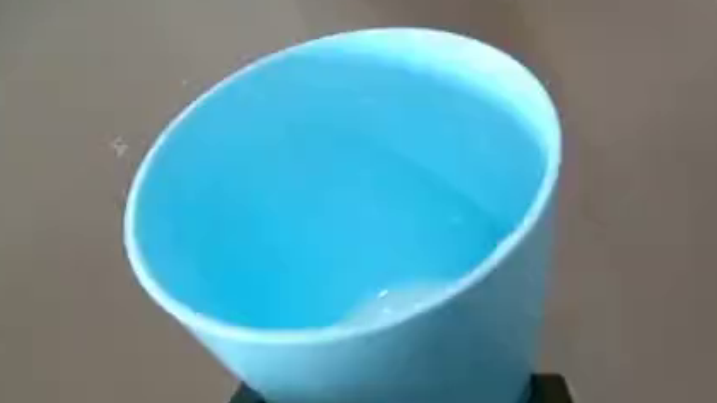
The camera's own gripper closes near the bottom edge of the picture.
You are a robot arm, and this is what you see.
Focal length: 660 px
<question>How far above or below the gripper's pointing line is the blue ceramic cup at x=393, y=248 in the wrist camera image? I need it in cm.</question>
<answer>up 3.5 cm</answer>
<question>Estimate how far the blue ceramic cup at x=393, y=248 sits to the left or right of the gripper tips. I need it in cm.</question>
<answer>left 0.3 cm</answer>
